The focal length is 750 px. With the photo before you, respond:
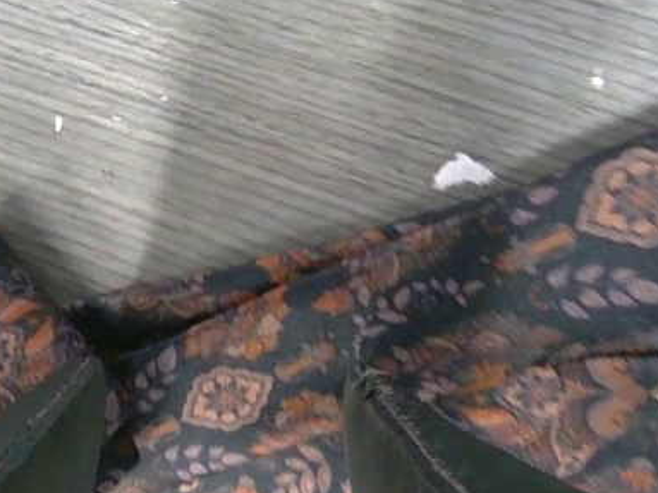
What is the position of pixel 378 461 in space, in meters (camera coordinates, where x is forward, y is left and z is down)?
(0.115, -0.007, 0.033)

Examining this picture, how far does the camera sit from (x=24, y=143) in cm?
15.5

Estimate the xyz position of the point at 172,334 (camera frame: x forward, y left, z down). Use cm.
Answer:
(16.2, 3.5, 1.9)

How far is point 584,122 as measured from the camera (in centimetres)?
13.8

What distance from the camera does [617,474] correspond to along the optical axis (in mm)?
158

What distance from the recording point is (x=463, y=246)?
0.465 ft

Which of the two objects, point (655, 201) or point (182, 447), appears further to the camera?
point (182, 447)

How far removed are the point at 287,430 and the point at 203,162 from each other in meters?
0.060

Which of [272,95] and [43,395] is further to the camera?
[272,95]

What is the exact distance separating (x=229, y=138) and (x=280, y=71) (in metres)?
0.017

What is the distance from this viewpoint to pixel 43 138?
154 millimetres

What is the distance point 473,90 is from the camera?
0.456 ft

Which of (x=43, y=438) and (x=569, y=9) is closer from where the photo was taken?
(x=43, y=438)

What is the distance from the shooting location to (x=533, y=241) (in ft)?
0.456

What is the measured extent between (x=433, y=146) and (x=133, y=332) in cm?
7.6

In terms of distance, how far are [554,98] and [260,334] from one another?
0.233 feet

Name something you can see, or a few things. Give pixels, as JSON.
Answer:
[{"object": "tie", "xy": [268, 375]}]

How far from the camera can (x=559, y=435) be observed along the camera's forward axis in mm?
156
